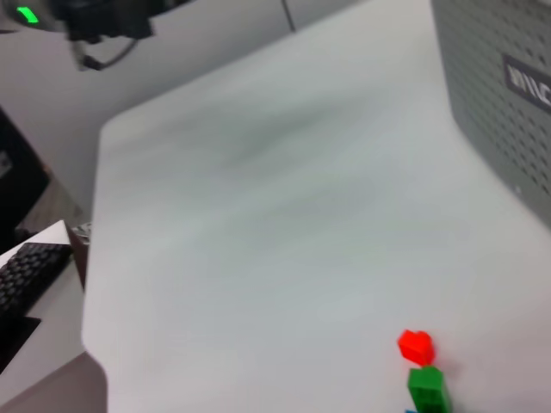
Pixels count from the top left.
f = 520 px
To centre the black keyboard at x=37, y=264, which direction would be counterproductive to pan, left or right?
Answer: right
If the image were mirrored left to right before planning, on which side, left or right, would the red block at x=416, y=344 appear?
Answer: left
